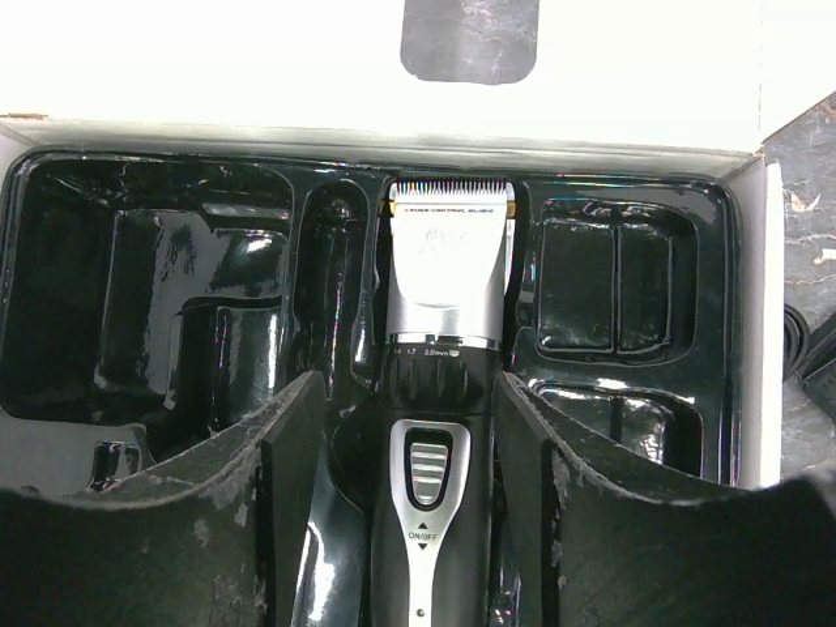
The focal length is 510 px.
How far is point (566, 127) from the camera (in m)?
0.16
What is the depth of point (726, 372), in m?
0.16
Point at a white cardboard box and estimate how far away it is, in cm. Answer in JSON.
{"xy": [640, 85], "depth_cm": 16.2}
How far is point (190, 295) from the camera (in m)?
0.21
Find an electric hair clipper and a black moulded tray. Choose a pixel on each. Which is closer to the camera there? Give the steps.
Electric hair clipper: at (451, 260), depth ~ 17.6 cm
Black moulded tray: at (175, 286), depth ~ 21.3 cm
Depths: 17.6 < 21.3
Closer: electric hair clipper
